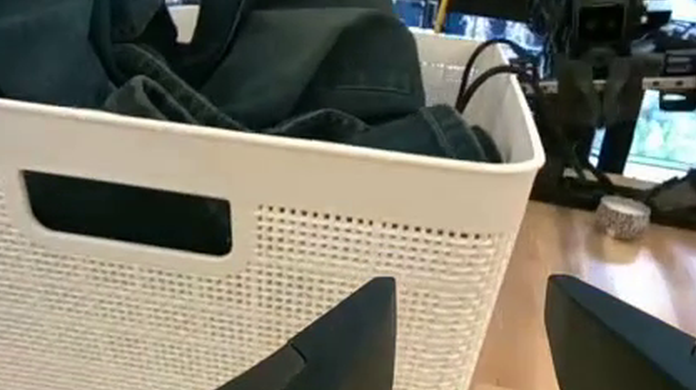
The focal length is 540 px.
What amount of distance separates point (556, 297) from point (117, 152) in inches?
6.15

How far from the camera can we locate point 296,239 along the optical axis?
0.199 metres

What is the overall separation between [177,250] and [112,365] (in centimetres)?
7.4

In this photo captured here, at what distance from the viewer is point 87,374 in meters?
0.256

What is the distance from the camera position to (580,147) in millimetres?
732

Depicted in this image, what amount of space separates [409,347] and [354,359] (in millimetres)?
146

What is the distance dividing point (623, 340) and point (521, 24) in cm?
115.6

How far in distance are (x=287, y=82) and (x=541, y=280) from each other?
13.30 inches

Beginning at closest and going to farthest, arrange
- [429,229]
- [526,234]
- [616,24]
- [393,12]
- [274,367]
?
1. [274,367]
2. [429,229]
3. [393,12]
4. [616,24]
5. [526,234]

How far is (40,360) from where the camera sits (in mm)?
257

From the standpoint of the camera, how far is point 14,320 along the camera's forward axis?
24.7cm

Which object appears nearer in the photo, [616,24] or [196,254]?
[196,254]

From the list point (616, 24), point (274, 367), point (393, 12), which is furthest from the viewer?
point (616, 24)

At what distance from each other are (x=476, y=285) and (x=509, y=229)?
0.080 feet

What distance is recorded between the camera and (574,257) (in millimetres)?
580

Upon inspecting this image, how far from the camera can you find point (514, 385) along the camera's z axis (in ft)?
1.262

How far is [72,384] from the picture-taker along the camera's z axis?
261 millimetres

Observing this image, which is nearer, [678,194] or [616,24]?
[616,24]

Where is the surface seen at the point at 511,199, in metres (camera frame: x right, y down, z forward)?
(0.055, 0.001, 0.175)

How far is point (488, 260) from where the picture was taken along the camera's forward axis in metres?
0.186

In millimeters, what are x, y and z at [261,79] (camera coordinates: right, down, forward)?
(-54, -74, 358)

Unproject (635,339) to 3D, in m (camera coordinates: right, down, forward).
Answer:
(0.040, 0.020, 0.071)

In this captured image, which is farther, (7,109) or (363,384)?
(7,109)
